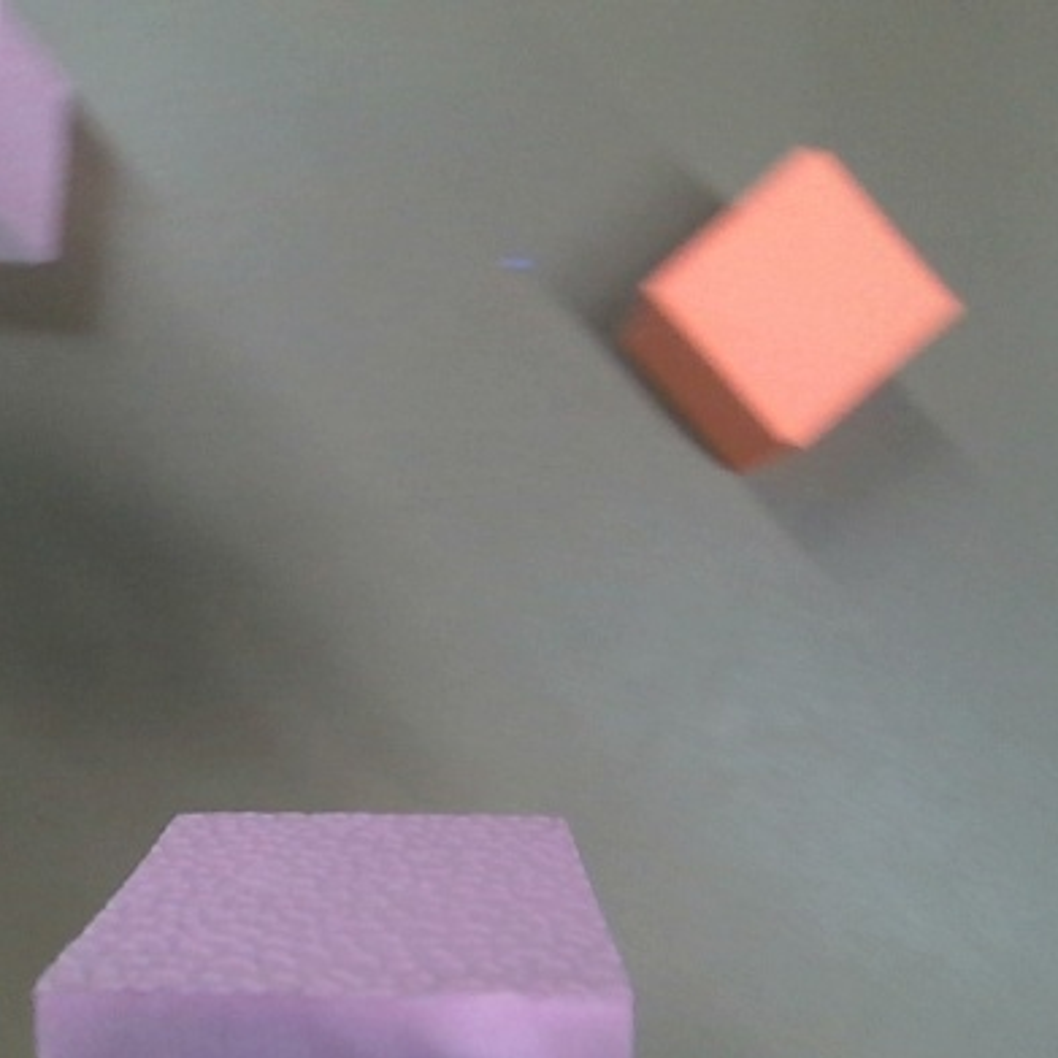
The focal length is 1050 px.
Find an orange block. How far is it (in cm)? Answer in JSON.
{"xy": [799, 299], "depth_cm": 28.9}
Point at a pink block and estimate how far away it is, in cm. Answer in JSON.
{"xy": [336, 1040], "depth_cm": 10.1}
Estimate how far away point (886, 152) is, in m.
0.35
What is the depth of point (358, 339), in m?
0.35
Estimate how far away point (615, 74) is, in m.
0.35
